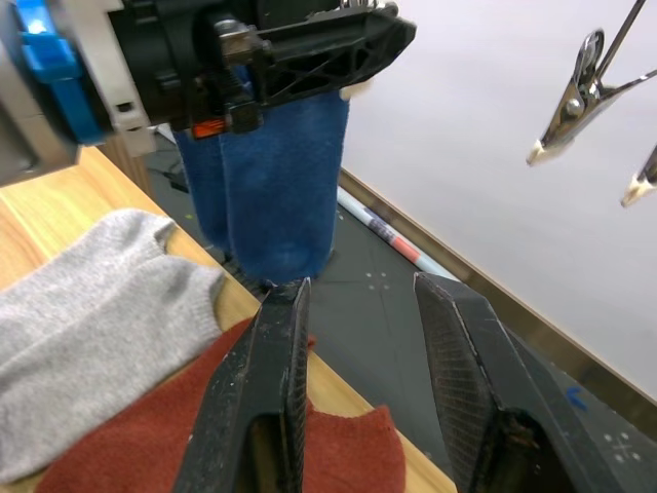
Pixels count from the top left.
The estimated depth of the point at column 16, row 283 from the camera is 301 millimetres.
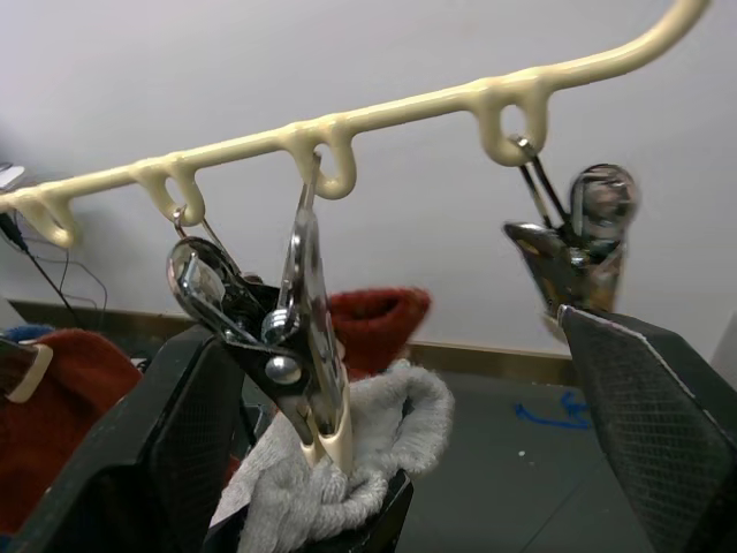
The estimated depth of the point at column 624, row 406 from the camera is 78 millimetres.
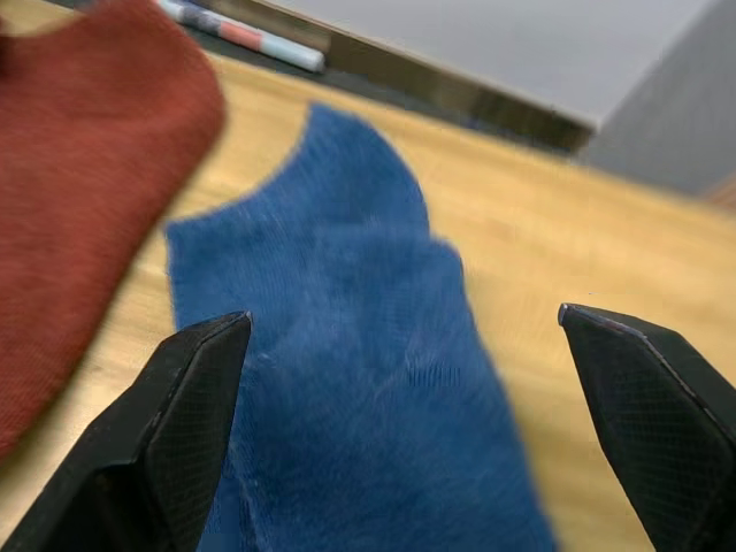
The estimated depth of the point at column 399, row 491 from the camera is 108 millimetres.
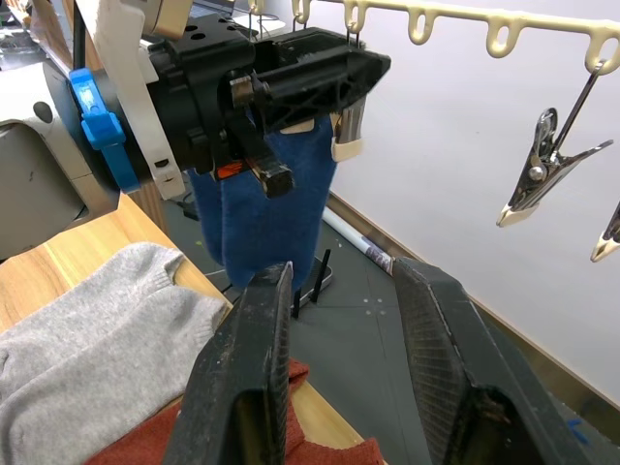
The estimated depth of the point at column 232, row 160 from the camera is 161 millimetres.
